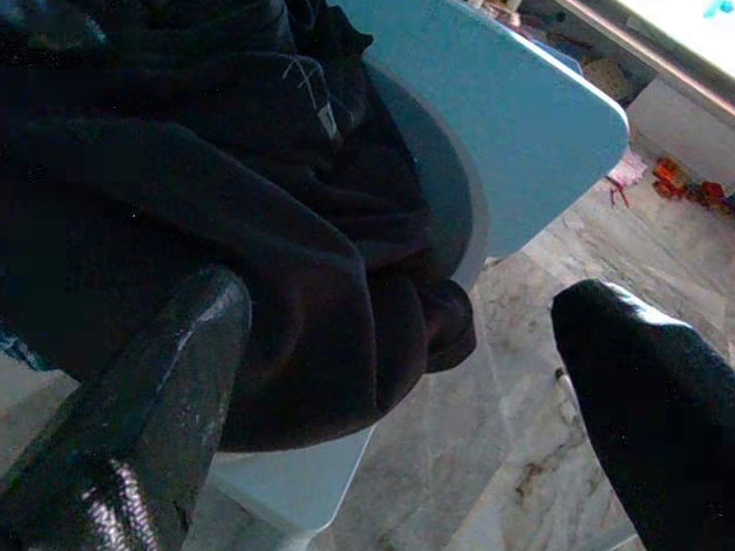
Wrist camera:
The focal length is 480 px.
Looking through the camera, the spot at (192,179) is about 15.1 centimeters away.
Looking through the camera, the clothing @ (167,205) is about 14.5 centimeters away.
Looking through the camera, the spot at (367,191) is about 24.2 centimeters away.
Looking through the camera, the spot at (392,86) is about 39.3 centimeters away.
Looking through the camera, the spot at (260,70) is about 20.5 centimeters away.
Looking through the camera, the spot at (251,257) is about 15.3 centimeters away.
